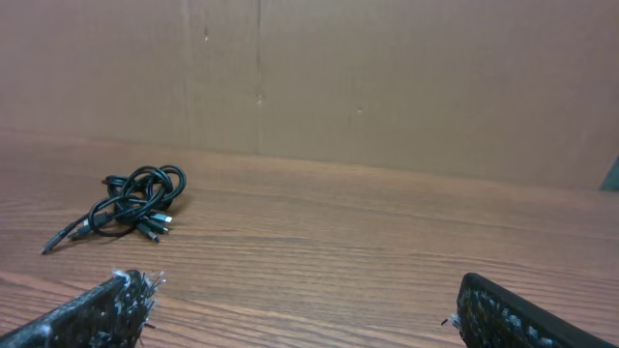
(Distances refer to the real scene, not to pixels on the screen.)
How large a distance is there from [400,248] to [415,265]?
3.1 centimetres

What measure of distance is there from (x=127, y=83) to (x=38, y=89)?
20.7 cm

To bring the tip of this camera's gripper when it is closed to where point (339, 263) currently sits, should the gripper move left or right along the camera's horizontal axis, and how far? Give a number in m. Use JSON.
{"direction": "right", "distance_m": 0.039}

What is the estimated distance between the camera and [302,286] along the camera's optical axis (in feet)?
1.096

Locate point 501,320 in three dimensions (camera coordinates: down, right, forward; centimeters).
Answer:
(3.6, 4.7, 7.5)

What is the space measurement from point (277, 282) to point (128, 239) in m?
0.200

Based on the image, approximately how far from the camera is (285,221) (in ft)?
1.444

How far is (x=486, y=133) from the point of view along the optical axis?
57.5cm

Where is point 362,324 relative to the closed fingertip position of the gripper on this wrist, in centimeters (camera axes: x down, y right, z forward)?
(10.9, 5.3, 20.1)

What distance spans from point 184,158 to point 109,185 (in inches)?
7.26

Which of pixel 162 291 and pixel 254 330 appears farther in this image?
pixel 162 291

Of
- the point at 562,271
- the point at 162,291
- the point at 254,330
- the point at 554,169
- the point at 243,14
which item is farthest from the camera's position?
the point at 554,169

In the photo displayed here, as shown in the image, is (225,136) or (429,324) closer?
(429,324)

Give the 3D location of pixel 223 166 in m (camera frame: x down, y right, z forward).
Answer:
(-0.010, -0.155, 0.587)

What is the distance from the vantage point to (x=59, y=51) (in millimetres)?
615

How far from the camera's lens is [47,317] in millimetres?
63

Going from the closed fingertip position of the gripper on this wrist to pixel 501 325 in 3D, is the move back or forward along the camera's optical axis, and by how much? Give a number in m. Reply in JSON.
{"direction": "back", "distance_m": 0.020}

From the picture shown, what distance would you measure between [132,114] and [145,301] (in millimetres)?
660

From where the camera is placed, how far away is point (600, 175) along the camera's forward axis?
0.577 meters

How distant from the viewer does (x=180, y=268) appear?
0.349 meters

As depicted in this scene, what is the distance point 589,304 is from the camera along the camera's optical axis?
0.331 metres

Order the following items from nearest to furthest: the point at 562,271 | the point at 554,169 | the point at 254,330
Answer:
the point at 254,330
the point at 562,271
the point at 554,169

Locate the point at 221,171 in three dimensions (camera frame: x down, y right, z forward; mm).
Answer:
(-1, -154, 569)

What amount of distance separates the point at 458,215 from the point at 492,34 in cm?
30.3

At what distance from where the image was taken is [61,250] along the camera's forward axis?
36.2cm

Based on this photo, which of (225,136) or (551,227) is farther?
(225,136)

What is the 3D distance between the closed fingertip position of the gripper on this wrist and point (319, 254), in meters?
0.293
